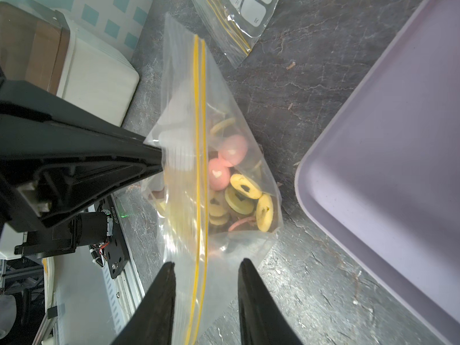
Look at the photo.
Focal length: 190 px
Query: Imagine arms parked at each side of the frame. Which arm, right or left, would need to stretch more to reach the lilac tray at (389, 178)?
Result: left
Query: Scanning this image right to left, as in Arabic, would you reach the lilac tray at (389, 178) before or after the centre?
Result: before
